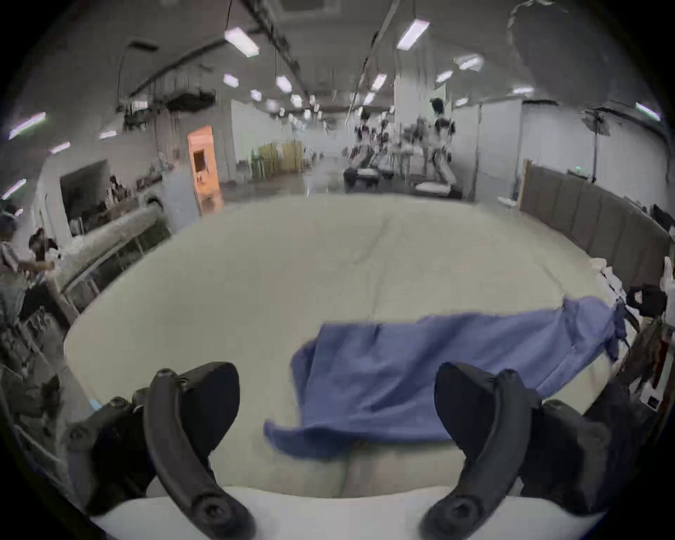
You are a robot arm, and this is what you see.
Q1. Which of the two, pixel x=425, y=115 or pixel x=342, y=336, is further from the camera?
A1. pixel x=425, y=115

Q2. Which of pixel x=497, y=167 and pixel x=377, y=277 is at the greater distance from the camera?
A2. pixel x=497, y=167

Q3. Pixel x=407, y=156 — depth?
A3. ~3233 mm

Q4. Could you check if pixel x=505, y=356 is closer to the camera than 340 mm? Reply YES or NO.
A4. YES

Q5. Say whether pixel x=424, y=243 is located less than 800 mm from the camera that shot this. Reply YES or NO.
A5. YES

